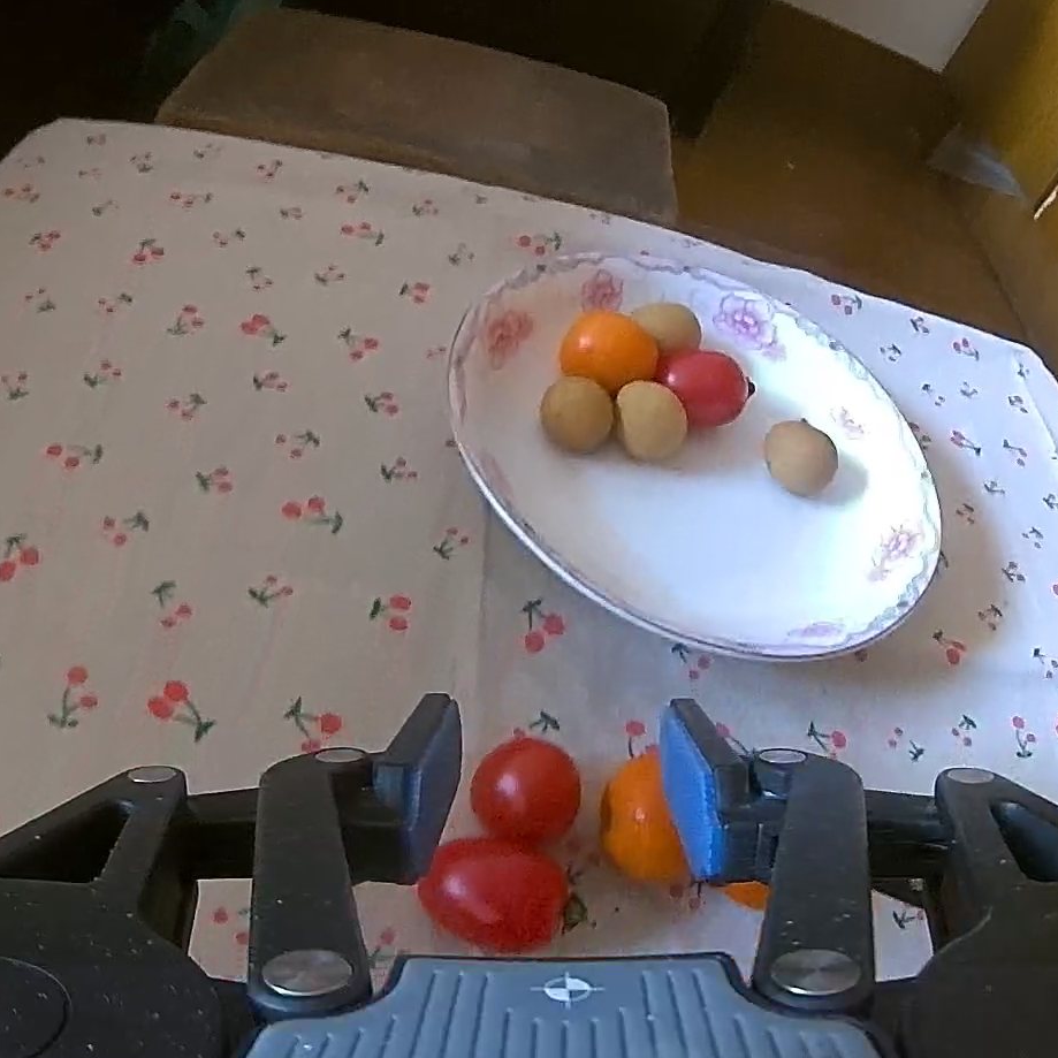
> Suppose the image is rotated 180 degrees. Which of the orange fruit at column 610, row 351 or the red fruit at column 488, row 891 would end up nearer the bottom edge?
the orange fruit
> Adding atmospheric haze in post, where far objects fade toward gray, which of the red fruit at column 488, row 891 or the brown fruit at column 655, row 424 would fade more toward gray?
the brown fruit
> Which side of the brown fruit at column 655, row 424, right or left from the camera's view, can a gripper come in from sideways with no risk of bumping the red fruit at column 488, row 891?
right
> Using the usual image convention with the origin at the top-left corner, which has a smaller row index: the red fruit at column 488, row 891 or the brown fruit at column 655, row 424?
the brown fruit
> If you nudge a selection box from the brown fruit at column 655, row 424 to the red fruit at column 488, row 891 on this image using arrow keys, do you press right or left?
left
